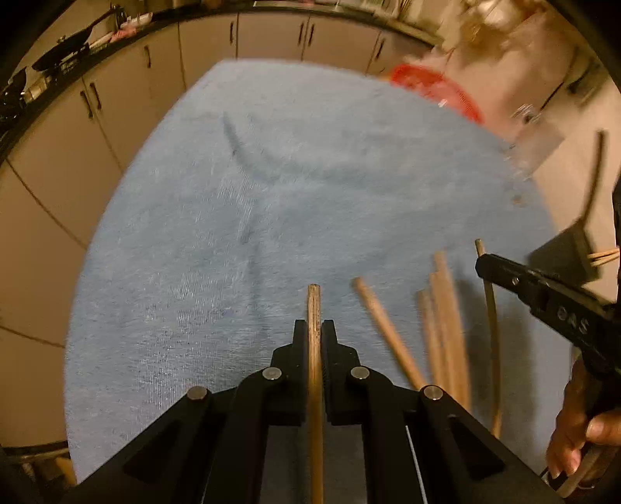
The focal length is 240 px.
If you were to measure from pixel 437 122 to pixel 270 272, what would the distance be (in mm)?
368

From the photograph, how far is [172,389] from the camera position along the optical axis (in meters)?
0.11

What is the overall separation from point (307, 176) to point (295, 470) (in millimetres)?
219

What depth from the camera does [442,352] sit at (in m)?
0.15

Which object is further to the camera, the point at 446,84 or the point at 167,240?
the point at 446,84

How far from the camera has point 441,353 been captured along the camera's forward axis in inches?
5.81

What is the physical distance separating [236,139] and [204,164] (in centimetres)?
4.3

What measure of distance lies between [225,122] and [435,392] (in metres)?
0.28

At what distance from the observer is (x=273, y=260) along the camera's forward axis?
157mm

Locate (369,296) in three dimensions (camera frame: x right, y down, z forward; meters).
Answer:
(0.040, 0.020, 0.156)

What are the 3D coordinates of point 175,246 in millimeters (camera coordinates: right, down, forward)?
(-95, -14, 149)

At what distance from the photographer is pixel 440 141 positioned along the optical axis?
26.9cm

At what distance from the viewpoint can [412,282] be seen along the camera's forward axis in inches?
6.65

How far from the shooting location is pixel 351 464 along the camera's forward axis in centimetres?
11.1

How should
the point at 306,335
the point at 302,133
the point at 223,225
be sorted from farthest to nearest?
1. the point at 302,133
2. the point at 223,225
3. the point at 306,335

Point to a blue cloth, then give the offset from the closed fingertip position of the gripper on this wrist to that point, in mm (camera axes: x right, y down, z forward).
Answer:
(271, 201), offset (-29, -85, 45)

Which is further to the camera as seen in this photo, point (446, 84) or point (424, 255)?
point (446, 84)

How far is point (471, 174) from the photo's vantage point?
25.2cm
